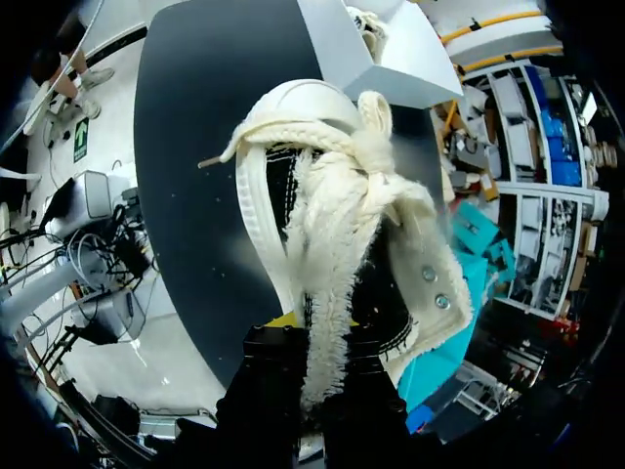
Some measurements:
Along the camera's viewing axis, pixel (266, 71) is 29 centimetres out.
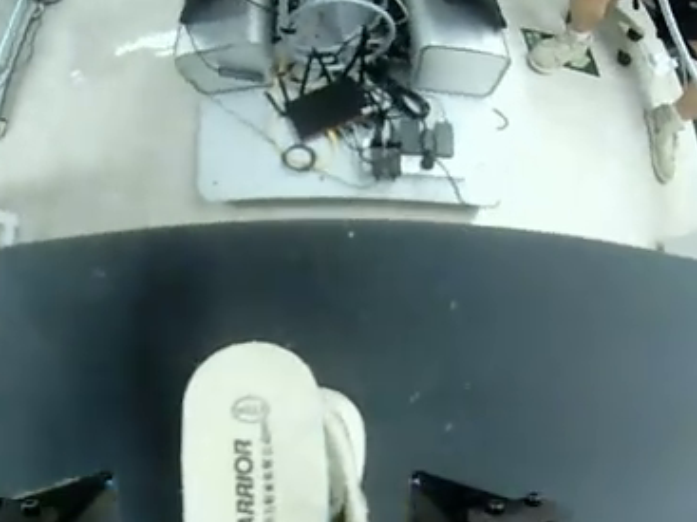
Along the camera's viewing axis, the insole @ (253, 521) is 15 centimetres out.
